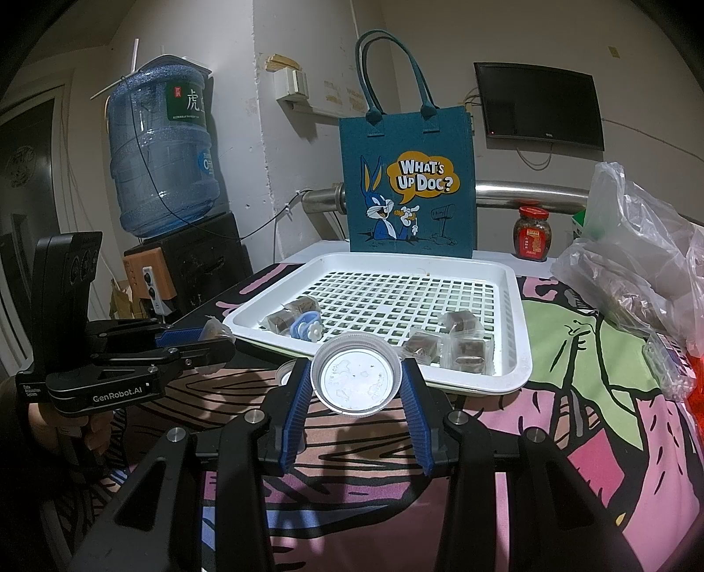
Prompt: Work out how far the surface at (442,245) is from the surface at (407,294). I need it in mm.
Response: 194

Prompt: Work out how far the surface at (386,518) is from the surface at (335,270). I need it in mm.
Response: 393

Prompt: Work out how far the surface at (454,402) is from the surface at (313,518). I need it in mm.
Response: 140

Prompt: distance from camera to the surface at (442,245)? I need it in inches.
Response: 19.5

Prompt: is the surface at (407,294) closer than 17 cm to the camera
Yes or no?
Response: no

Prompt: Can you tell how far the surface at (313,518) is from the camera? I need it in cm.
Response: 12.4

